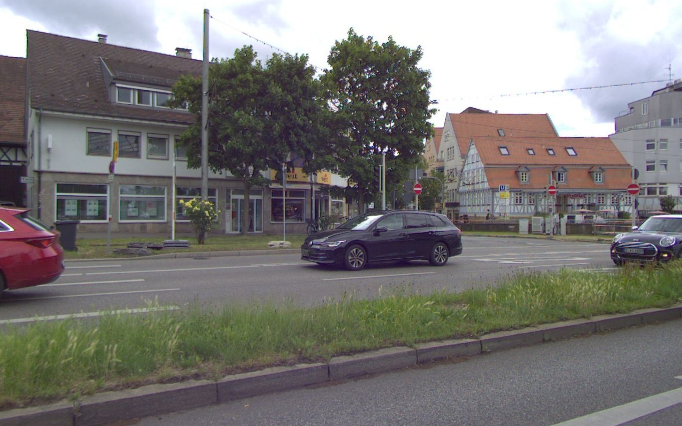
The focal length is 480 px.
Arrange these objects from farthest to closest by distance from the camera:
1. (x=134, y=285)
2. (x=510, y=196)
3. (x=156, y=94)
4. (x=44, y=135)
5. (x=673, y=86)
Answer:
(x=673, y=86) > (x=510, y=196) > (x=156, y=94) > (x=44, y=135) > (x=134, y=285)

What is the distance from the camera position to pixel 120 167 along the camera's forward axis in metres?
26.8

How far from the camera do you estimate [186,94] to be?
23.8 meters

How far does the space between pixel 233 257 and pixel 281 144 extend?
36.5ft

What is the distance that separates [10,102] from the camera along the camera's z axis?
37.2m

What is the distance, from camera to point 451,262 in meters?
13.0

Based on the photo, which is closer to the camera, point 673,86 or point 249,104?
point 249,104

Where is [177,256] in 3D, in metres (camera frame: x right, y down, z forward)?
(-4.83, 1.23, 13.76)

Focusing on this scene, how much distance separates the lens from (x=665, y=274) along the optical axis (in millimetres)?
8764

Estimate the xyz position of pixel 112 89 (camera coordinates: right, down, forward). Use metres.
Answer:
(-13.21, -6.84, 26.60)

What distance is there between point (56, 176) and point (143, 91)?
29.4 feet

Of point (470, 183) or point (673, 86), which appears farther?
point (673, 86)

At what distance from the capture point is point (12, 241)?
6.53 metres

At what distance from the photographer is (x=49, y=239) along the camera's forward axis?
22.1ft

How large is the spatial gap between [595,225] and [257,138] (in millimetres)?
26271

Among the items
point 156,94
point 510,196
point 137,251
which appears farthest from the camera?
point 510,196

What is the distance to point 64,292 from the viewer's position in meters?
7.62

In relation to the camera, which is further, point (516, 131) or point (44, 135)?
point (516, 131)

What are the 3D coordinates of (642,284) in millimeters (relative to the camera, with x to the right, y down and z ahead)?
(4789, 1094, 8002)

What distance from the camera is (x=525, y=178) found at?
2337 inches

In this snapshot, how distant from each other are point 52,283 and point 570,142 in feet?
221

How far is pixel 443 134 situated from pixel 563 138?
753 inches

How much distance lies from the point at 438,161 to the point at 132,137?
5891 centimetres
